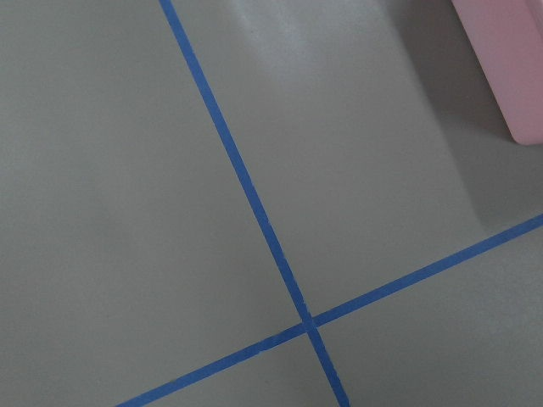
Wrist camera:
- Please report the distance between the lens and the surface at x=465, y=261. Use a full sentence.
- Along the camera's viewing axis, the surface at x=465, y=261 is 366 millimeters out.
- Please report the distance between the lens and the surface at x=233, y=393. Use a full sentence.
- Along the camera's viewing axis, the surface at x=233, y=393 is 363 millimeters out.
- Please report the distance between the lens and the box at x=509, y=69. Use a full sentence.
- Along the camera's viewing axis, the box at x=509, y=69 is 326 millimeters out.
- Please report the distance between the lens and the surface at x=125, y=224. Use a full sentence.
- Along the camera's viewing axis, the surface at x=125, y=224 is 365 millimeters out.
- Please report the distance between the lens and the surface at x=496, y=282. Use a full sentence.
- Along the camera's viewing axis, the surface at x=496, y=282 is 365 millimeters out.
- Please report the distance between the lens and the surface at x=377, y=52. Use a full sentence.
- Along the camera's viewing axis, the surface at x=377, y=52 is 369 millimeters out.
